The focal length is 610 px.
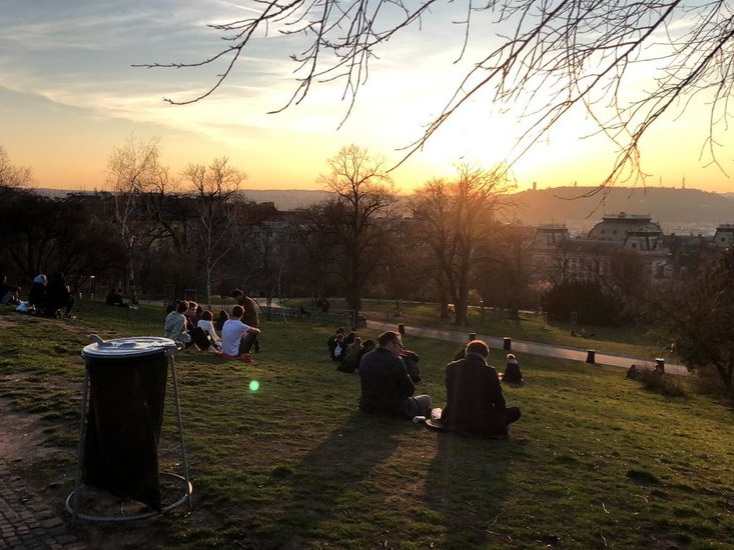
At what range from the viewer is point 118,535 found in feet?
14.2

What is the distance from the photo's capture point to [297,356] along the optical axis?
16.6 m

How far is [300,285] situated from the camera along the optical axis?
186 feet

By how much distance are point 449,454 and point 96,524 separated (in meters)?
3.58

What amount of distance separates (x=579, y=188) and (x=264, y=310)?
3379 centimetres

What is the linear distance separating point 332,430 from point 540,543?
3199 mm

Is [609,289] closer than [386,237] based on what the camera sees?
No

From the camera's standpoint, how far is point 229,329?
12837mm

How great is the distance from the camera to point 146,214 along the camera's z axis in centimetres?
4340

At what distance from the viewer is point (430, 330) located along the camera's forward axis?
3857cm

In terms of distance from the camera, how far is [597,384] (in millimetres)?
18990

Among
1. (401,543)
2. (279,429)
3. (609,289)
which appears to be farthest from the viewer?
(609,289)

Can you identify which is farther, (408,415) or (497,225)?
(497,225)

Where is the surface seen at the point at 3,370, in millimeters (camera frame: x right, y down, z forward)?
(-5662, 1489, 9541)

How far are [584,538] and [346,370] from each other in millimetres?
8712

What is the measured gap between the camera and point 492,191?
3.85m

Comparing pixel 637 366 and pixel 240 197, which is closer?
pixel 637 366

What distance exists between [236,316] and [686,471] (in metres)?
8.81

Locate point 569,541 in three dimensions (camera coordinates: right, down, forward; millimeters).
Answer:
(1534, 2024, 4620)

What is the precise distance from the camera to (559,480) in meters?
6.09

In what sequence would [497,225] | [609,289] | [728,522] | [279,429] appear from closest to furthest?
[728,522], [279,429], [497,225], [609,289]

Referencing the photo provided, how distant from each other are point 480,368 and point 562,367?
753 inches

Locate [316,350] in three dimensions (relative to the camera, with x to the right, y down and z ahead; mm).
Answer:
(-1560, 2356, 19041)
